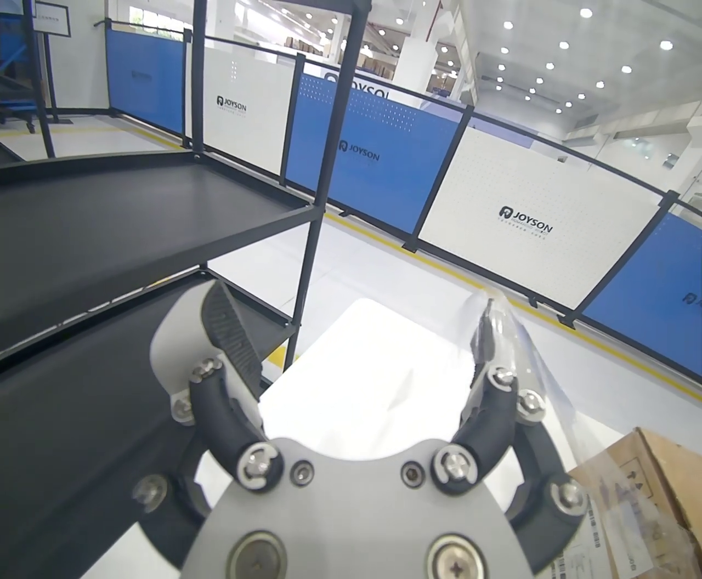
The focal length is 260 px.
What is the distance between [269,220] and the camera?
1.407ft

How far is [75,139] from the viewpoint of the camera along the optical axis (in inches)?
83.99

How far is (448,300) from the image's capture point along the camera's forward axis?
6.312ft

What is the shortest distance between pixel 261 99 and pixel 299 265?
179.8 cm

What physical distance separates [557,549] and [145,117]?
4.090 meters

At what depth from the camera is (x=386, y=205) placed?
7.816 ft

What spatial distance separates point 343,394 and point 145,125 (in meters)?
4.183

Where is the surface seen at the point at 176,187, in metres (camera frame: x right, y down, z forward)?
(-0.333, -0.188, 0.467)

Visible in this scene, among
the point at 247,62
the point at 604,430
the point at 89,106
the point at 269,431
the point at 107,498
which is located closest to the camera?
the point at 269,431

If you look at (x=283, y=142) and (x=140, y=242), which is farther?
(x=283, y=142)

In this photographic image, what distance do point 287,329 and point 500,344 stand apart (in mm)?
675

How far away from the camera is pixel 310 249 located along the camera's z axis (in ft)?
1.993

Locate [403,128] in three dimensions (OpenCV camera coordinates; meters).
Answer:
(0.362, -1.273, 2.030)

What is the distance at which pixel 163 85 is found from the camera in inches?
97.31

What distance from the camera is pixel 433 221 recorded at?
228.1 cm

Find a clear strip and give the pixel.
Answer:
[520, 351]

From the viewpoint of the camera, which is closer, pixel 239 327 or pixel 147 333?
pixel 239 327

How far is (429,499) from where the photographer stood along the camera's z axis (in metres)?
0.054
